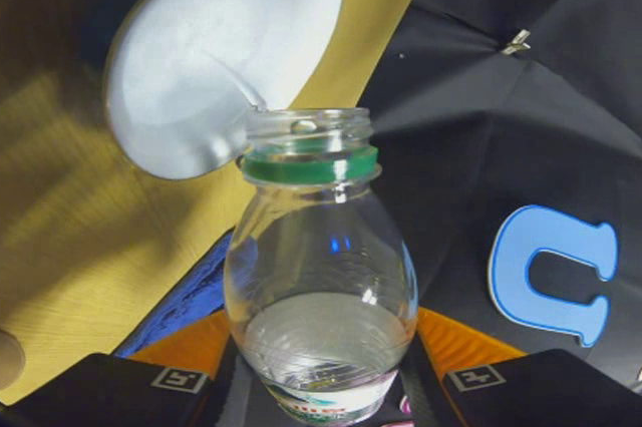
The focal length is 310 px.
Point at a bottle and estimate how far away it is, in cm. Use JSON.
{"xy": [319, 273], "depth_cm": 8.4}
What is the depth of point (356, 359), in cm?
8.7
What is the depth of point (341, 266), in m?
0.085
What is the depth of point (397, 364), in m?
0.099
